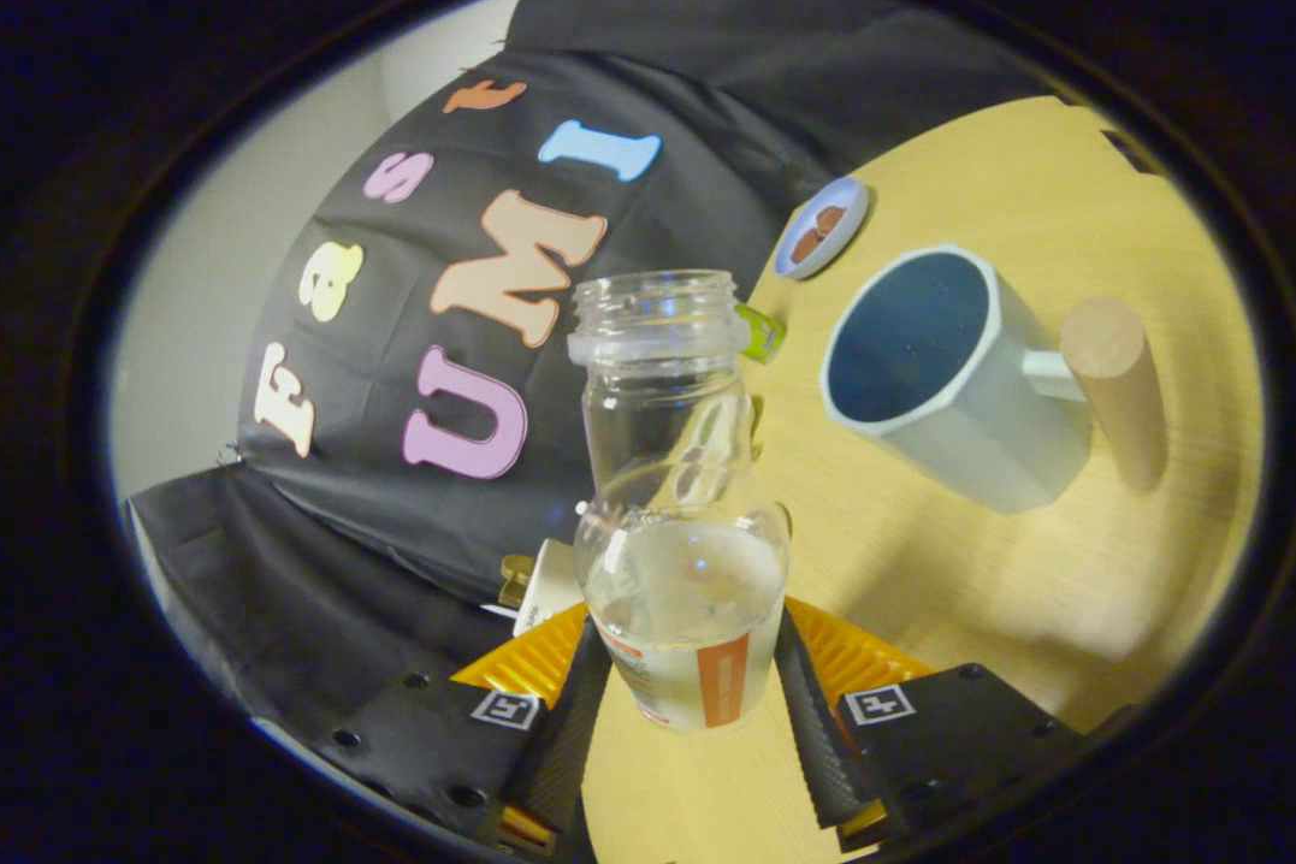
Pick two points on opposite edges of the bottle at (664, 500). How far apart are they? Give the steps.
Physical size ≈ 4.6 cm
Edges: (587, 502), (764, 499)
Size in the image = √((764 - 587)² + (502 - 499)²) = 177 px
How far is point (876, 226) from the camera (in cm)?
38.5
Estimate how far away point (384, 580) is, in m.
0.631
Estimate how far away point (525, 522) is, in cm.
82.5
